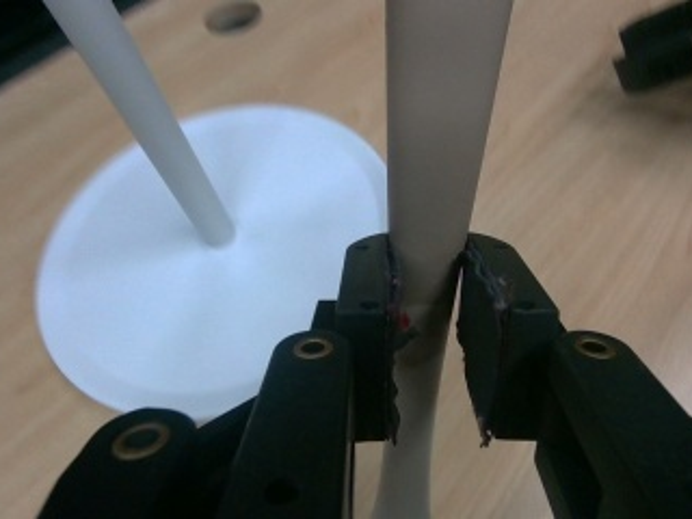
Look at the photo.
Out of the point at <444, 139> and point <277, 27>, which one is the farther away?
point <277, 27>
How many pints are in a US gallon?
There are 8 pints in a US gallon.
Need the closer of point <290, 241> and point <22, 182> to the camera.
point <290, 241>
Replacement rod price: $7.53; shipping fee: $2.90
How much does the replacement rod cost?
The replacement rod costs $7.53.
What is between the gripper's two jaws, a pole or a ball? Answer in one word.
Pole
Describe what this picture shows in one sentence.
A black gripper has its jaws around a pale upright pole above a wood-grain surface, with a round white disc and a thin pale rod rising from it on the left.
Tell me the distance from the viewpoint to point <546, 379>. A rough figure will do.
8 cm
